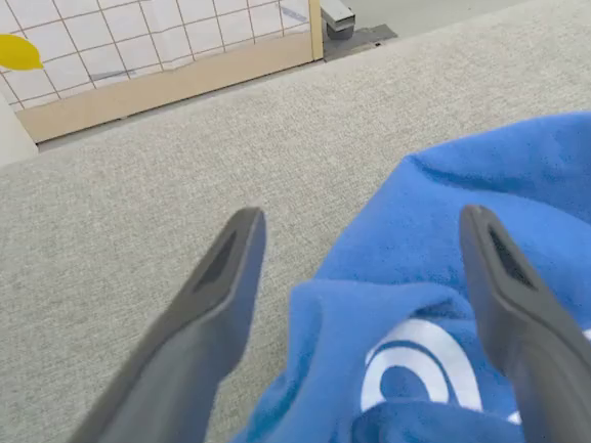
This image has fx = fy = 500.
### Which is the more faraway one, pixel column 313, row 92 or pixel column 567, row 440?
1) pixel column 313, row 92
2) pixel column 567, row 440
1

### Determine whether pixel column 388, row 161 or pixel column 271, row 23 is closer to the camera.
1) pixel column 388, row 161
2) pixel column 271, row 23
1

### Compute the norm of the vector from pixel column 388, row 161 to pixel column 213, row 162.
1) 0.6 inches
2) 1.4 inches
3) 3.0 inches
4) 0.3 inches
3

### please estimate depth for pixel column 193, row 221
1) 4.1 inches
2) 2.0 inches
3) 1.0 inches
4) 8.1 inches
4

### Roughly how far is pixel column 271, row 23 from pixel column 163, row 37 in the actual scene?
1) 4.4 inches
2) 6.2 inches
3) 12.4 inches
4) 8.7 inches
2

